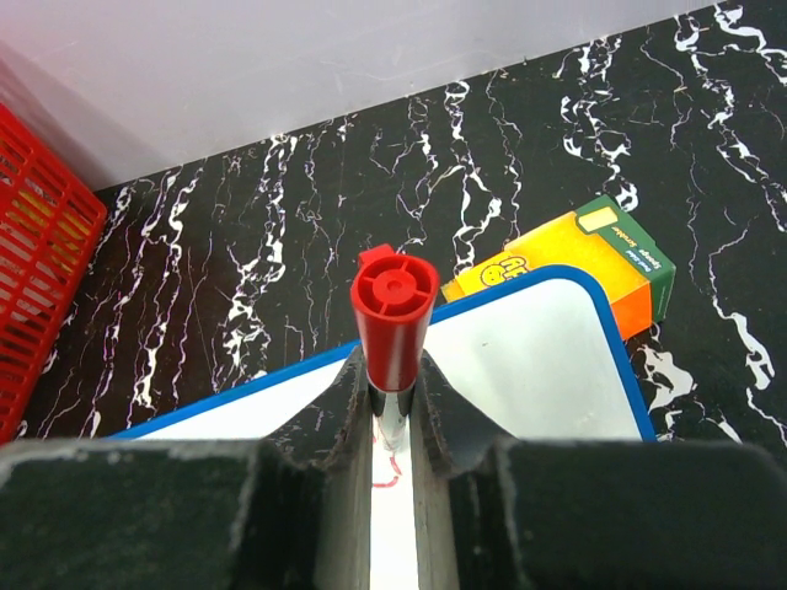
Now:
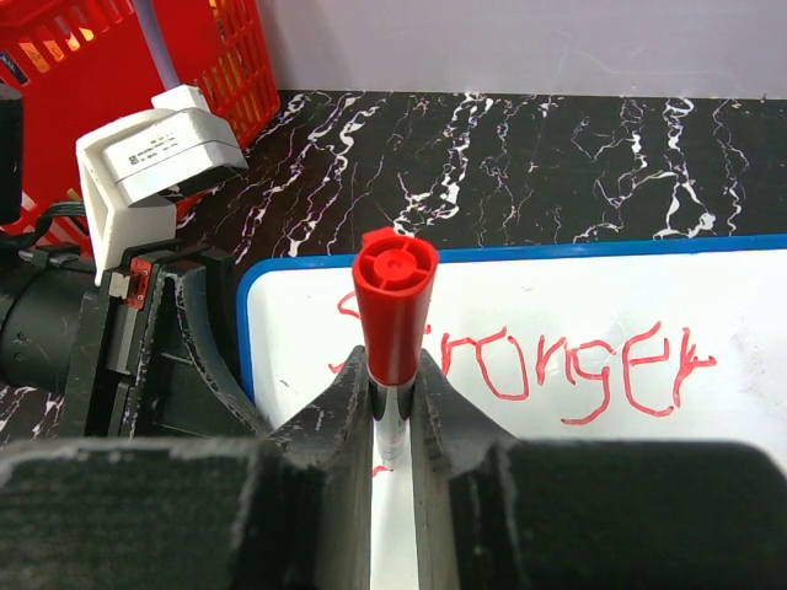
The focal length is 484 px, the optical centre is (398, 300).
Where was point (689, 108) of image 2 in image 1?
[465, 91]
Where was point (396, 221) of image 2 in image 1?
[234, 299]
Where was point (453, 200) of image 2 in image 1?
[279, 260]
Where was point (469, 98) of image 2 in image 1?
[275, 143]
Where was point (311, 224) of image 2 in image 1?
[162, 327]
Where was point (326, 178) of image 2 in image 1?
[166, 273]
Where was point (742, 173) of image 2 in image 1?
[517, 147]
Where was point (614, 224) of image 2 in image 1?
[418, 237]
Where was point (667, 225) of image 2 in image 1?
[462, 223]
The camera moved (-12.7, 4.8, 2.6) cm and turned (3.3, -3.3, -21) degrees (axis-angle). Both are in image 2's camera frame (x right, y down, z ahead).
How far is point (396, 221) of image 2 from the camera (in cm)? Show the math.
In image 1: (234, 299)
Lens distortion: small
Without the rotation = (234, 299) rotated by (-3.3, 3.3, 21) degrees = (270, 273)
Shift in x = 270 - 396 = -126 px
Pixels from centre = 270 - 398 = -128 px
Depth = (focal length × move right - pixels from centre × move ahead) / shift = (484 × (-12.7) - (-128) × 2.6) / (-126) = (-6146.8 - (-332.8)) / (-126) = -5814 / (-126) = 46.1 cm
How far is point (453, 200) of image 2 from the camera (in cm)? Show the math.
In image 1: (279, 260)
Lens distortion: small
Without the rotation = (279, 260) rotated by (-3.3, 3.3, 21) degrees = (325, 253)
Shift in x = 325 - 453 = -128 px
Pixels from centre = 325 - 398 = -73 px
Depth = (focal length × move right - pixels from centre × move ahead) / shift = (484 × (-12.7) - (-73) × 2.6) / (-128) = (-6146.8 - (-189.8)) / (-128) = -5957 / (-128) = 46.5 cm
